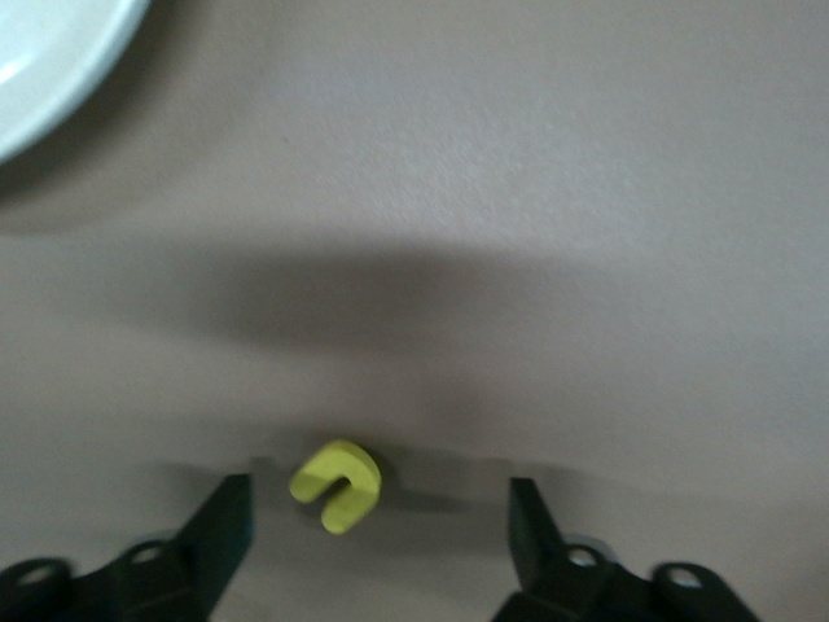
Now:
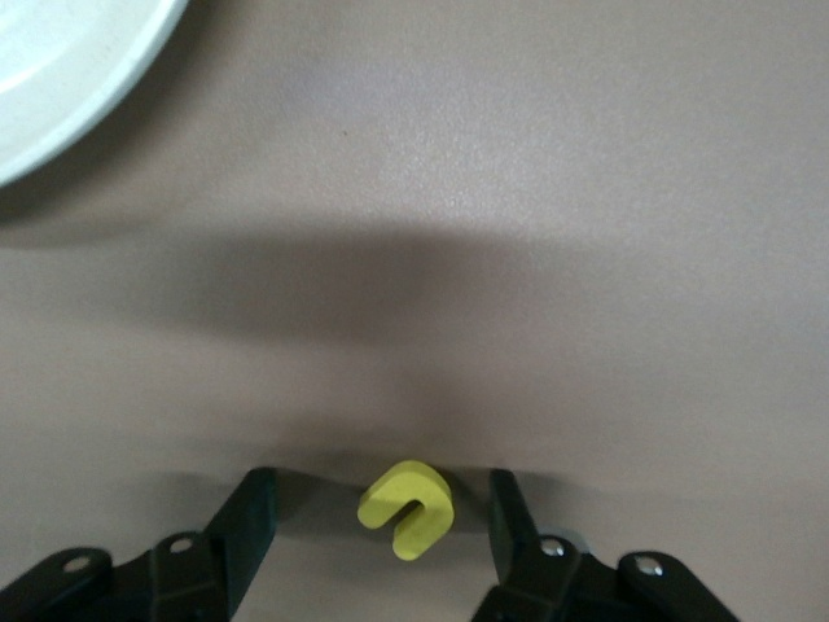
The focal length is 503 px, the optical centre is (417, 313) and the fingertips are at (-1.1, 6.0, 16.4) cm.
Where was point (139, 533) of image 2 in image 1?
[131, 520]
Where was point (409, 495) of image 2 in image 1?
[337, 471]
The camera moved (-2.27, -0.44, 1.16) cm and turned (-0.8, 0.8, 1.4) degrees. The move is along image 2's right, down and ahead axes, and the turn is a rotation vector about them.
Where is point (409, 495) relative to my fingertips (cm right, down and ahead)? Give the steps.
Match in image 1: (337, 471)
Lens distortion: small
Without the rotation = (337, 471) rotated by (0.8, -0.8, -1.4) degrees = (334, 466)
Shift in x = 334 - 409 = -75 px
Pixels from centre = 334 - 417 = -83 px
Depth = (focal length * move right - pixels from centre * move ahead) / shift = (503 * (-2.27) - (-83) * 1.16) / (-75) = (-1141.81 - (-96.28)) / (-75) = -1045.53 / (-75) = 13.9 cm
Right of the camera = (x - centre x) * depth / focal length = (409 - 417) * 13.9 / 503 = -0.2 cm
Down from the camera = (y - centre y) * depth / focal length = (495 - 313) * 13.9 / 503 = 5.0 cm
Offset = (right, down, depth) - fingertips = (-0.2, 5.0, 13.9) - (-1.1, 6.0, 16.4) = (0.9, -1.0, -2.5) cm
Between the fingers? maybe
